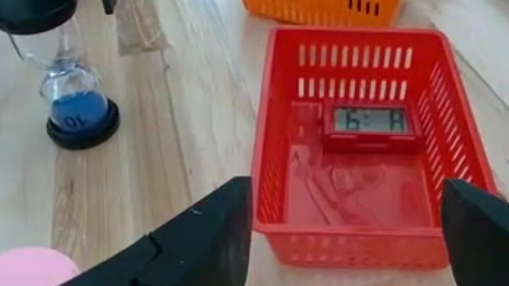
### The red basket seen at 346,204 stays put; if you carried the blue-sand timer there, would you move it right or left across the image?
right

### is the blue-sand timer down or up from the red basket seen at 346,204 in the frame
up

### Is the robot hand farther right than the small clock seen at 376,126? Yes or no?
no

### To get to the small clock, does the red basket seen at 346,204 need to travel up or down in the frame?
up

